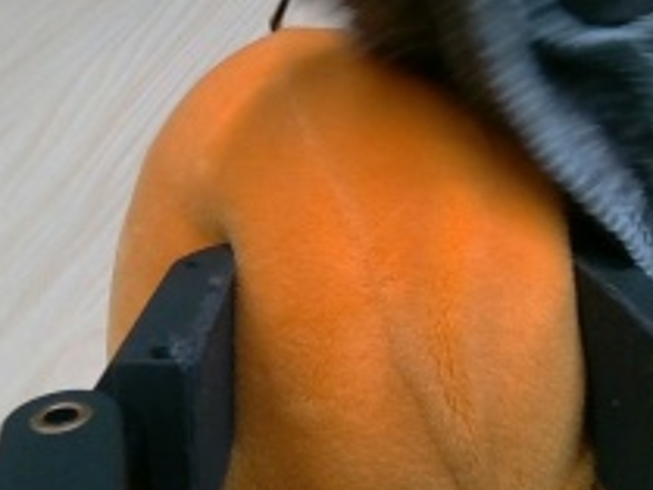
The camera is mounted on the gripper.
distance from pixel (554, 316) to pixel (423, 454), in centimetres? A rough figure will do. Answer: 2 cm
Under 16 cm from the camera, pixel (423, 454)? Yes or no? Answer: Yes
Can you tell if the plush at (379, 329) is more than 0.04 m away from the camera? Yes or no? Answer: Yes
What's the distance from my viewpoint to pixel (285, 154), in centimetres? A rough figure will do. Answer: 9 cm
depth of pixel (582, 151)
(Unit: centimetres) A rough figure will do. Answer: 10 cm
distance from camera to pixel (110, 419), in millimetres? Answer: 65 mm
